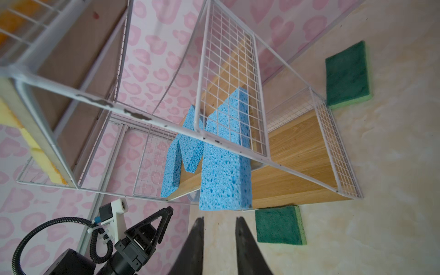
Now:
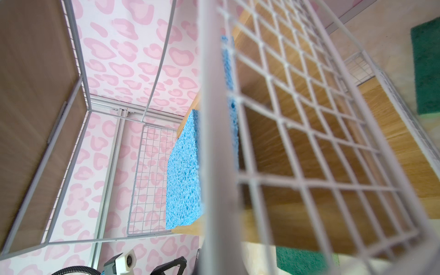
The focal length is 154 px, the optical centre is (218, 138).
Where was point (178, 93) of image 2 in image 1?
[176, 111]
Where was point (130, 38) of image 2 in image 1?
[144, 63]
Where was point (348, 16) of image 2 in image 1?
[295, 57]
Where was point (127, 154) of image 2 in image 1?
[123, 164]
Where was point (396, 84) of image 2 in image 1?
[322, 92]
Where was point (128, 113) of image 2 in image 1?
[128, 127]
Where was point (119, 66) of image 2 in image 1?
[130, 85]
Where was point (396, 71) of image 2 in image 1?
[321, 85]
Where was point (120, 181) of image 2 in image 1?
[112, 190]
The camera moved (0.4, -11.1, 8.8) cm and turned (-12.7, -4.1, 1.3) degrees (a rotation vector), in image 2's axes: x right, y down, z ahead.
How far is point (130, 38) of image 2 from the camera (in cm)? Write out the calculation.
Match in image 1: (144, 63)
Lens distortion: small, but non-square pixels can throw off triangulation
Estimated depth ≈ 40.6 cm
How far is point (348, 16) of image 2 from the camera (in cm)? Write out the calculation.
Match in image 1: (295, 57)
Lens distortion: small, but non-square pixels can throw off triangulation
Estimated depth ≈ 31.2 cm
